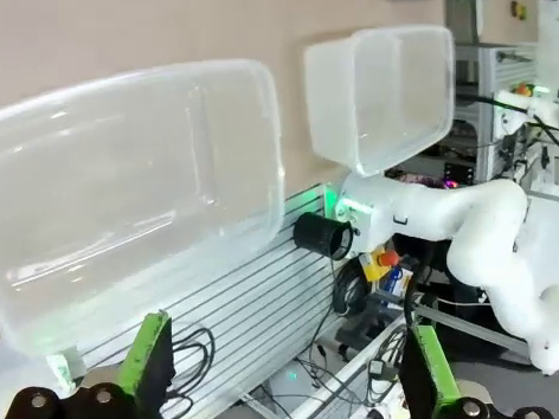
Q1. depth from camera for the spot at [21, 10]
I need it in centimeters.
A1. It's 32.7 cm away.

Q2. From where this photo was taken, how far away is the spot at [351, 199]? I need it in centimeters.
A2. Estimated at 94.6 cm.

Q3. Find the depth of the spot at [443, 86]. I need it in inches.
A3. Somewhere near 30.5 in.

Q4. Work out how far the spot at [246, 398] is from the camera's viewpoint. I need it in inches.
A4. Maybe 35.4 in.

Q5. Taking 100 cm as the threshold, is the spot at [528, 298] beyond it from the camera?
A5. No.

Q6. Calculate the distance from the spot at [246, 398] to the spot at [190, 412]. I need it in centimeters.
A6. Straight line: 14.8 cm.

